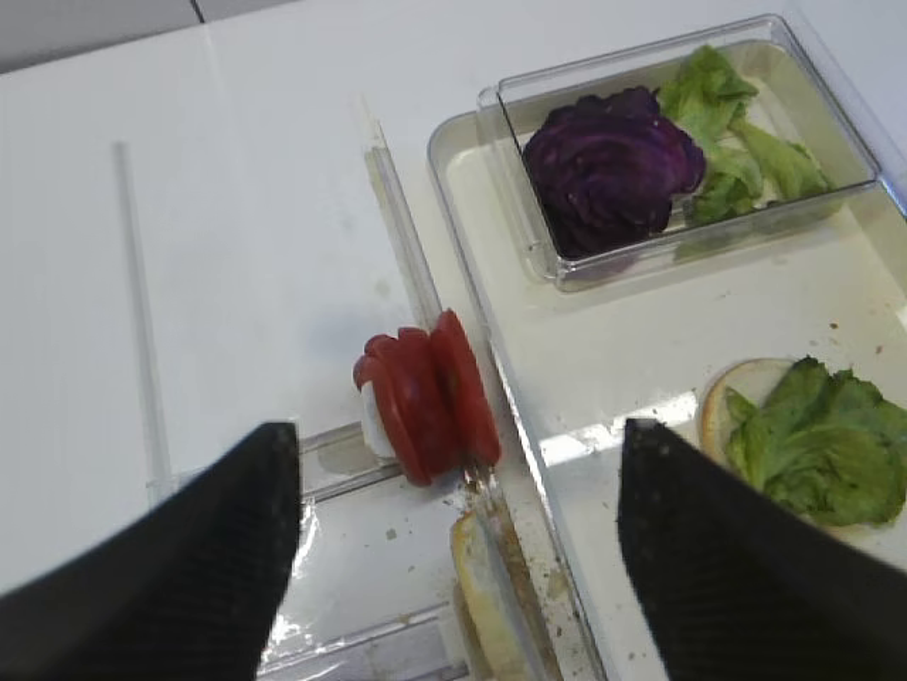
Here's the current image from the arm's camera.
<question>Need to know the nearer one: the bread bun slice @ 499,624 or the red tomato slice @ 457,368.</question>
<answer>the bread bun slice</answer>
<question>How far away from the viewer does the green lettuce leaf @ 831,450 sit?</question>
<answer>34.2 centimetres</answer>
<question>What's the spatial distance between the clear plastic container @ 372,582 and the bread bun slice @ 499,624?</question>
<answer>11.1 centimetres</answer>
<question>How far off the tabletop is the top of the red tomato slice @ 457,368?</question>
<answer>6.2 centimetres</answer>
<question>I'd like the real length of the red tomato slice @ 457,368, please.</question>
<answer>7.8 centimetres</answer>
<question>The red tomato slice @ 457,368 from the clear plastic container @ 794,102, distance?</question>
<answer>29.2 centimetres</answer>
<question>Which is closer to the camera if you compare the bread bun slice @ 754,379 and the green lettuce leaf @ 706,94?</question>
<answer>the bread bun slice</answer>
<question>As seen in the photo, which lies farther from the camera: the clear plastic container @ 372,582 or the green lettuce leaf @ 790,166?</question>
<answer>the green lettuce leaf</answer>
